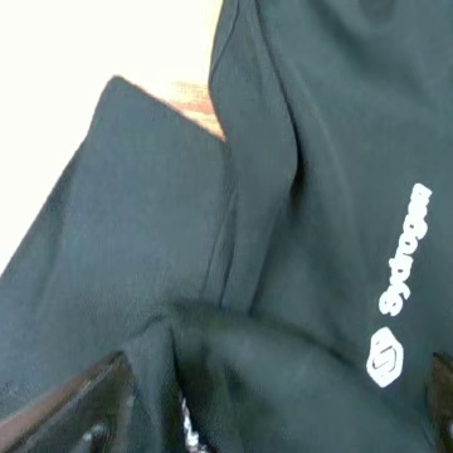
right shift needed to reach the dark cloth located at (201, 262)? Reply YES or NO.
NO.
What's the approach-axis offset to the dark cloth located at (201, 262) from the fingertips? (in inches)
It's 2.9 inches.
